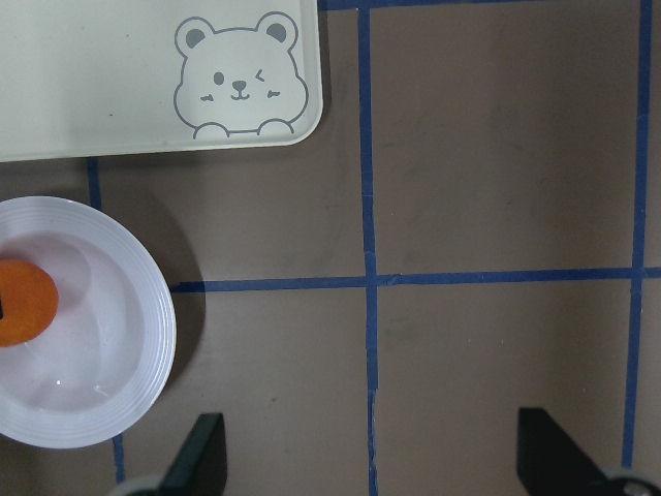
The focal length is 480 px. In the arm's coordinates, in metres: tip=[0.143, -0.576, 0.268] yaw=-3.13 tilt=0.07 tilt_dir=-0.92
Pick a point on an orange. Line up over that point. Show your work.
Orange: at (28, 291)
Going straight down, the gripper lands at: (359, 300)
Offset right in the image ≈ -0.262 m
Offset up in the image ≈ 0.020 m
Image right, in the arm's axes = (cos(yaw), sin(yaw)) = (cos(-3.13), sin(-3.13)) = (-1.000, -0.012)
Image up, in the arm's axes = (-sin(yaw), cos(yaw)) = (0.012, -1.000)
Move = offset right × image right + offset up × image up = -0.262 × (-1.000, -0.012) + 0.020 × (0.012, -1.000) = (0.262, -0.017) m
Goal = tip + move = (0.143, -0.576) + (0.262, -0.017) = (0.405, -0.593) m
Distance to move = √(0.262² + (-0.017)²) = 0.263 m
Lined up before the move (within 0.02 m)? 0.263 ≥ 0.02, so no
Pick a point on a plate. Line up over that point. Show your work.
Plate: at (76, 384)
Going straight down, the gripper lands at: (359, 300)
Offset right in the image ≈ -0.259 m
Offset up in the image ≈ -0.073 m
Image right, in the arm's axes = (cos(yaw), sin(yaw)) = (cos(-3.13), sin(-3.13)) = (-1.000, -0.012)
Image up, in the arm's axes = (-sin(yaw), cos(yaw)) = (0.012, -1.000)
Move = offset right × image right + offset up × image up = -0.259 × (-1.000, -0.012) + (-0.073) × (0.012, -1.000) = (0.258, 0.076) m
Goal = tip + move = (0.143, -0.576) + (0.258, 0.076) = (0.401, -0.500) m
Distance to move = √(0.258² + 0.076²) = 0.269 m
Lined up before the move (within 0.02 m)? 0.269 ≥ 0.02, so no
